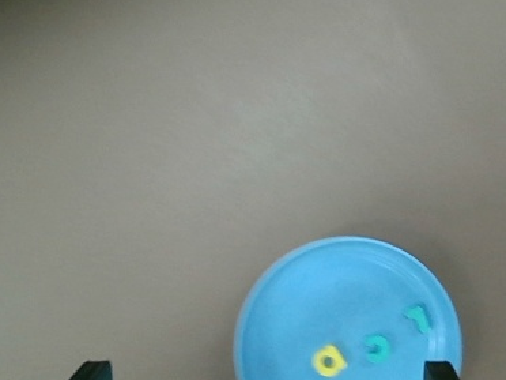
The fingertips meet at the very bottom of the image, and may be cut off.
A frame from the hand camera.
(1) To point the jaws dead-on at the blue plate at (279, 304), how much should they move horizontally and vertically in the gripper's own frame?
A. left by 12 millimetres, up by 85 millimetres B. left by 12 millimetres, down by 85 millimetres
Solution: B
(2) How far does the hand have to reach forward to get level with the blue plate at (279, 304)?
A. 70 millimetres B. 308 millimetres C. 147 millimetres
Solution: B
